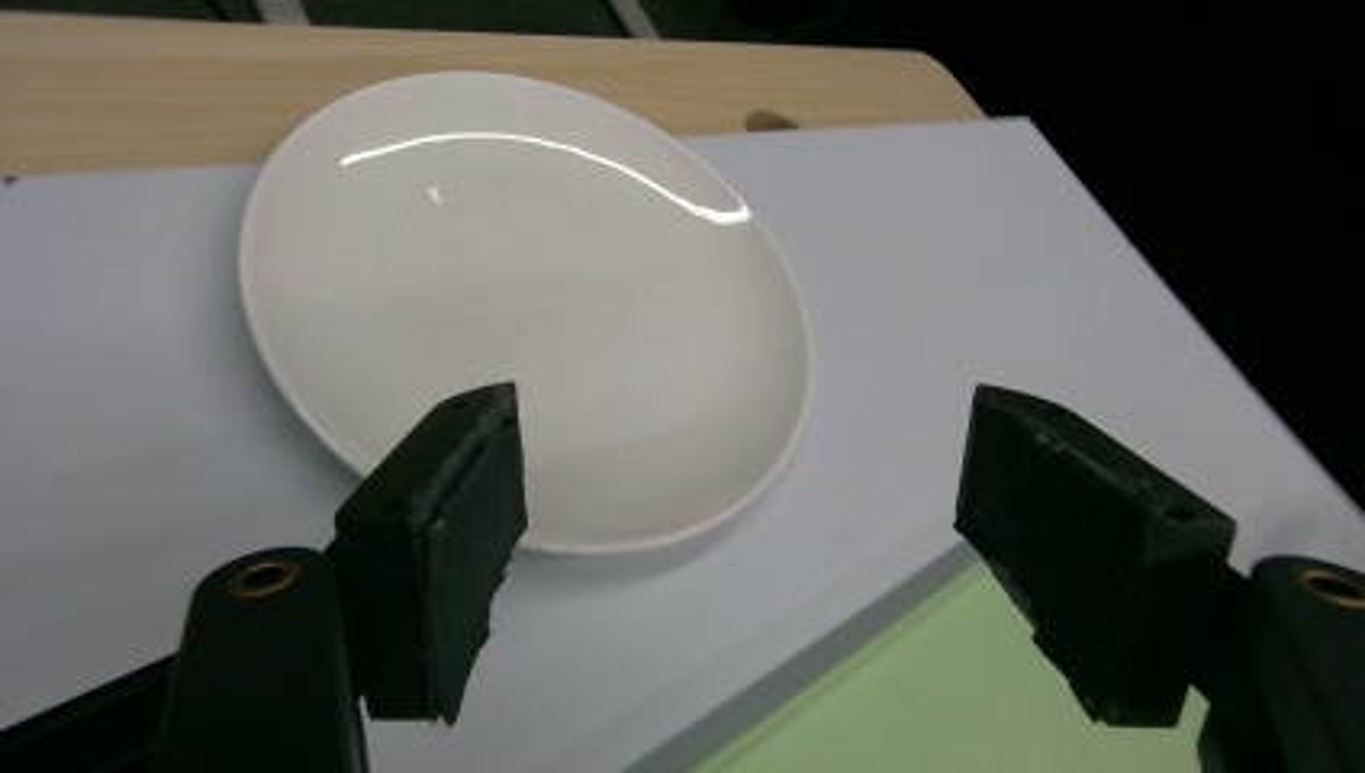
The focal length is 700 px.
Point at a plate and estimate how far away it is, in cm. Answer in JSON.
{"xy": [532, 307], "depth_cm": 26.0}
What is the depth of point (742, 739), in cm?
20.8
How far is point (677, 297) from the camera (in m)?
0.294
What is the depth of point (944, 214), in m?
0.422
